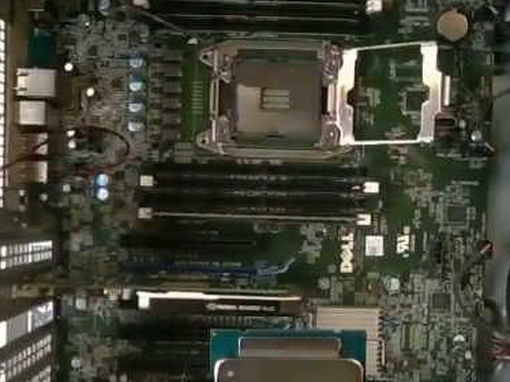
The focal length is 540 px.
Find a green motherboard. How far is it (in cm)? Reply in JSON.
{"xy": [277, 123], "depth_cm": 35.4}
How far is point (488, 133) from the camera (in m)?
0.355
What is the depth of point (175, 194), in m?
0.351
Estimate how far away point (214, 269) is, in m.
0.359
